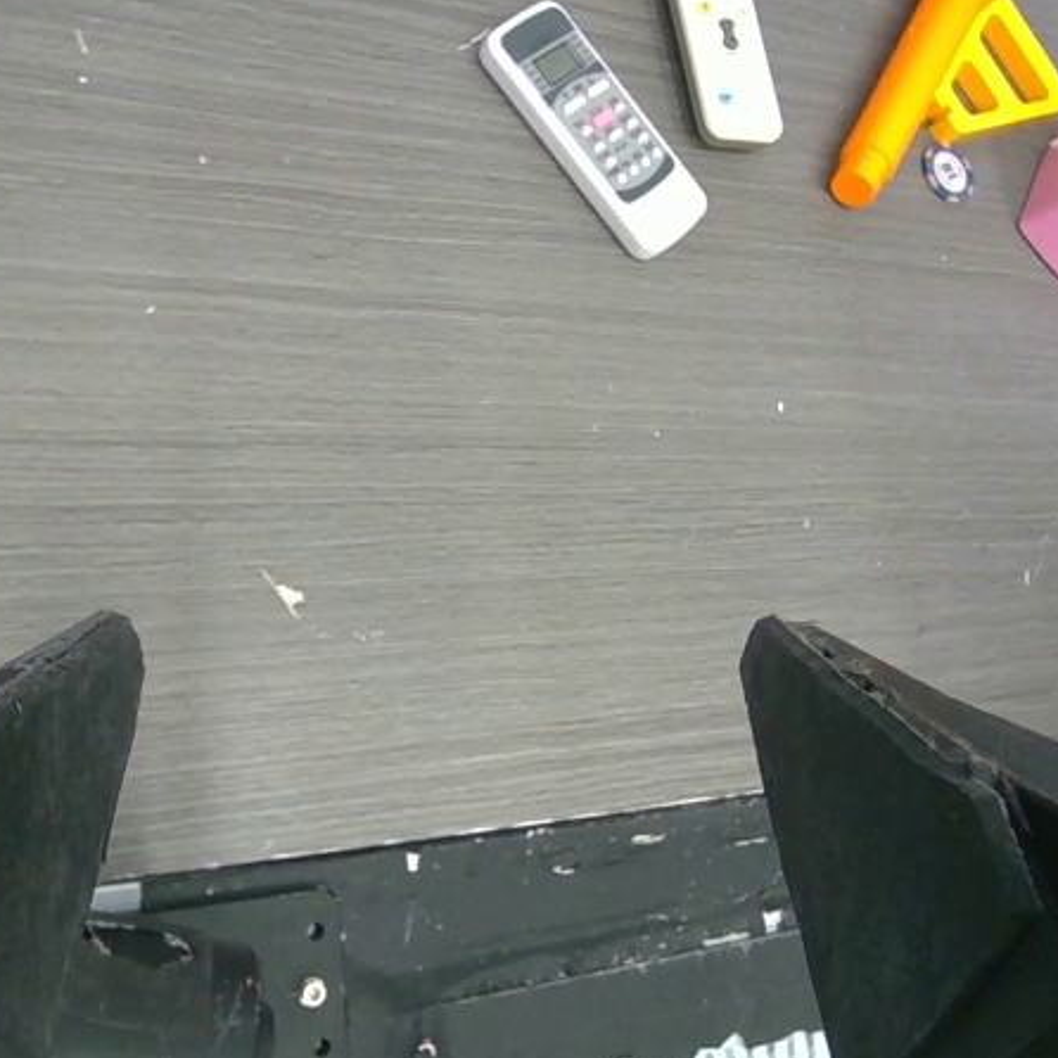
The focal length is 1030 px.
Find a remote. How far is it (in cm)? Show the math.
Position in the image: (558, 84)
Opposite edges: (510, 19), (677, 238)
Apparent size = √((677 - 510)² + (238 - 19)²) = 275 px
Real size ≈ 13.4 cm
Distance from the camera = focal length × real size / apparent size = 1030 × 13.4 / 275 = 50.2 cm
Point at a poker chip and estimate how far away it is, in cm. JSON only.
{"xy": [950, 174], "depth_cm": 62.4}
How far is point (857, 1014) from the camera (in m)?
0.110
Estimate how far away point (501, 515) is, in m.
0.454
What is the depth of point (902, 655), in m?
0.531
